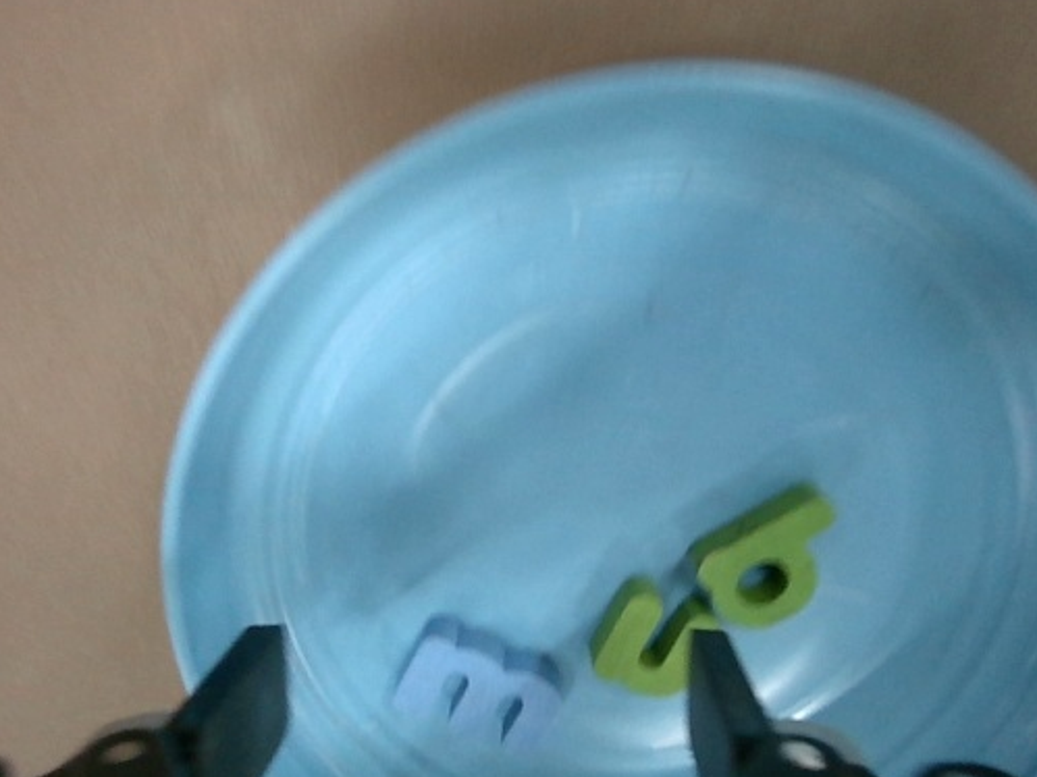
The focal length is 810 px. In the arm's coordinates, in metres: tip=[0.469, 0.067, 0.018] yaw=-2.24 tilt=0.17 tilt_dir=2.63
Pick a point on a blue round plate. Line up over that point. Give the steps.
Blue round plate: at (655, 206)
Where the gripper would land: (489, 625)
Error right in the image ≈ 0.037 m
Error up in the image ≈ 0.094 m
Image right, in the arm's axes = (cos(yaw), sin(yaw)) = (cos(-2.24), sin(-2.24)) = (-0.620, -0.784)
Image up, in the arm's axes = (-sin(yaw), cos(yaw)) = (0.784, -0.620)
Move = error right × image right + error up × image up = 0.037 × (-0.620, -0.784) + 0.094 × (0.784, -0.620) = (0.051, -0.087) m
Target = tip + move = (0.469, 0.067) + (0.051, -0.087) = (0.520, -0.020) m
Distance to move = √(0.051² + (-0.087)²) = 0.101 m
Lined up before moving (within 0.02 m)? 0.101 ≥ 0.02, so no
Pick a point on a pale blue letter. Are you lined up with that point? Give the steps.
Pale blue letter: at (476, 682)
Where the gripper would land: (489, 625)
Error right in the image ≈ -0.003 m
Error up in the image ≈ -0.014 m
Image right, in the arm's axes = (cos(yaw), sin(yaw)) = (cos(-2.24), sin(-2.24)) = (-0.620, -0.784)
Image up, in the arm's axes = (-sin(yaw), cos(yaw)) = (0.784, -0.620)
Move = error right × image right + error up × image up = -0.003 × (-0.620, -0.784) + (-0.014) × (0.784, -0.620) = (-0.009, 0.011) m
Target = tip + move = (0.469, 0.067) + (-0.009, 0.011) = (0.460, 0.078) m
Distance to move = √((-0.009)² + 0.011²) = 0.014 m
Lined up (within 0.02 m)? 0.014 < 0.02, so yes
